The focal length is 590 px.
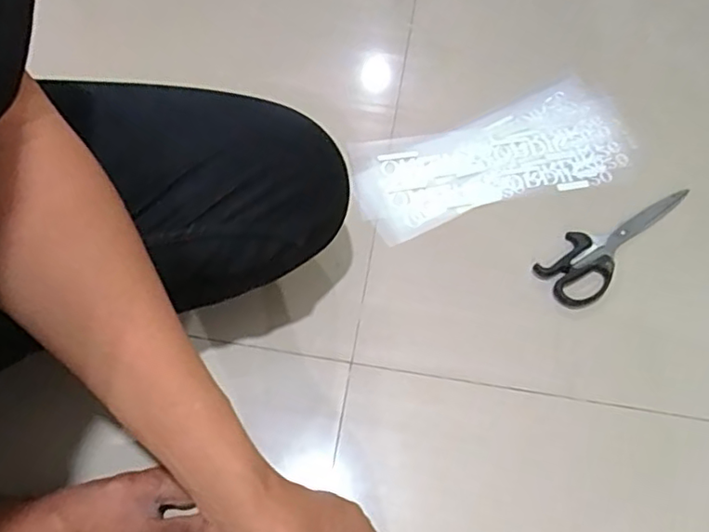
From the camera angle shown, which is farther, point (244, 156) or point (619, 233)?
point (619, 233)

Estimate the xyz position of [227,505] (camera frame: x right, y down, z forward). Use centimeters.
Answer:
(-7.6, 14.4, 35.7)

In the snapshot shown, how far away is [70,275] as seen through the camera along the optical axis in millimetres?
326

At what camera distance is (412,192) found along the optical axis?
2.000ft

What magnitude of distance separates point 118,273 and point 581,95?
56.1 centimetres

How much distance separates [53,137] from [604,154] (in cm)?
53.5

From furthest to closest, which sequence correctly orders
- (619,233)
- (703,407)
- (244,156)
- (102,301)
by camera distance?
(619,233) > (703,407) > (244,156) > (102,301)

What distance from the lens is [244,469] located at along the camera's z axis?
1.167 feet

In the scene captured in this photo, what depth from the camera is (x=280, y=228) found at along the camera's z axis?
1.394 feet

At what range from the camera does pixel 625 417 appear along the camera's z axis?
51.0 centimetres

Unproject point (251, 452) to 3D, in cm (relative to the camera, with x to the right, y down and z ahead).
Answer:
(-6.3, 11.5, 36.5)

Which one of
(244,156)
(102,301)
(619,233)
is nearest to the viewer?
(102,301)

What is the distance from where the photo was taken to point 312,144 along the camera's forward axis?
0.47 metres

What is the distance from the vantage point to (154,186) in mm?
403

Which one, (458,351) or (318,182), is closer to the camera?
(318,182)

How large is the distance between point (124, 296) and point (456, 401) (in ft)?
1.00

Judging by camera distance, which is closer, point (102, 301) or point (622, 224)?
point (102, 301)

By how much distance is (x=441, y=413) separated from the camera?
0.52m

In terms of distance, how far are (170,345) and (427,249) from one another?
0.982ft

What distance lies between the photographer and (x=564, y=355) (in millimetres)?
529

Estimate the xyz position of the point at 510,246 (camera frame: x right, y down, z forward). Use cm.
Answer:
(15.4, -2.0, 57.3)

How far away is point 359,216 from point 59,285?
320 millimetres

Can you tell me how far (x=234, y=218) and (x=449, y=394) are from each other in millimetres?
248
